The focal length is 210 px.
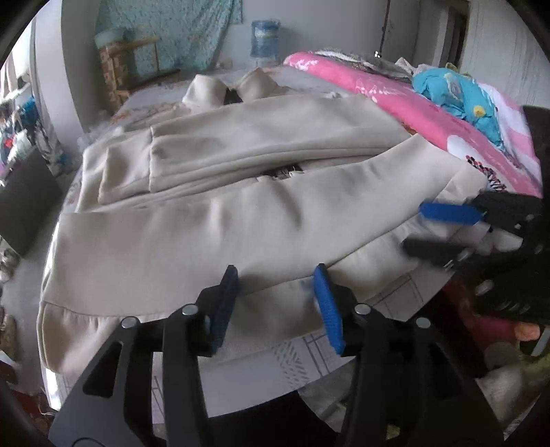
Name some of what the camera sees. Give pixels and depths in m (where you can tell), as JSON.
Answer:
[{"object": "blue water bottle", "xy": [264, 41]}, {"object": "bed", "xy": [309, 358], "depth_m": 0.108}, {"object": "large beige zip-up jacket", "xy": [240, 192], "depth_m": 0.170}]

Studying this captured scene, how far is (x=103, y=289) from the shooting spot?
0.380 ft

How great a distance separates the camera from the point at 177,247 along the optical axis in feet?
0.47

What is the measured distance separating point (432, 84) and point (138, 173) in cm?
94.7

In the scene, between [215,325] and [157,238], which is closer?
[215,325]

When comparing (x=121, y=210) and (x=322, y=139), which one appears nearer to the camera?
(x=121, y=210)

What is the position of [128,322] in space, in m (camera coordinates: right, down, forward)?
(-0.059, 0.041, 0.062)

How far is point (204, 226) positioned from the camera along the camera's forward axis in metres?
0.15

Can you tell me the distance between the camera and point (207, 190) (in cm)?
18.2

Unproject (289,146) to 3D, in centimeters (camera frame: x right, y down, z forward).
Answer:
(1.4, -7.5, 20.8)

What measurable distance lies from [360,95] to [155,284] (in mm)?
461

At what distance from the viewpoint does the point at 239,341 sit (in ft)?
0.34

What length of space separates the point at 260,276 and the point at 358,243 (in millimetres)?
75

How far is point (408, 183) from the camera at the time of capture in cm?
20.5

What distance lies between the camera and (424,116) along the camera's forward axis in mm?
337

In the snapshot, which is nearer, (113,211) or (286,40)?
(113,211)

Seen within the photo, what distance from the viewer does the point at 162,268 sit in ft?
0.43

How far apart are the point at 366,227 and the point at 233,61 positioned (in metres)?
2.13
